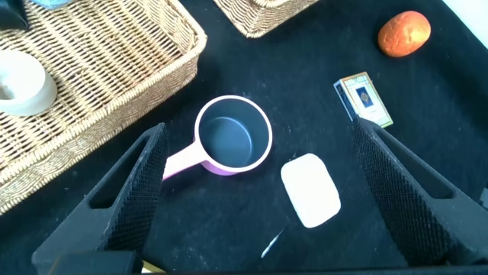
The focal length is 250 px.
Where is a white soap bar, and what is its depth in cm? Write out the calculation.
Location: (307, 180)
Edge pixels: (295, 159), (326, 220)
Apparent span = sqrt((326 - 295)^2 + (220 - 159)^2) = 68 px
True span: about 8.4 cm
Depth = focal length * true span / apparent span = 250 * 8.4 / 68 = 30.9 cm
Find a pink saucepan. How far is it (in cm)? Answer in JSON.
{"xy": [229, 147], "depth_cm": 31.4}
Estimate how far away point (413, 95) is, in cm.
44.7
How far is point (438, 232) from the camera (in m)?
0.067
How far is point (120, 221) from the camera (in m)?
0.068
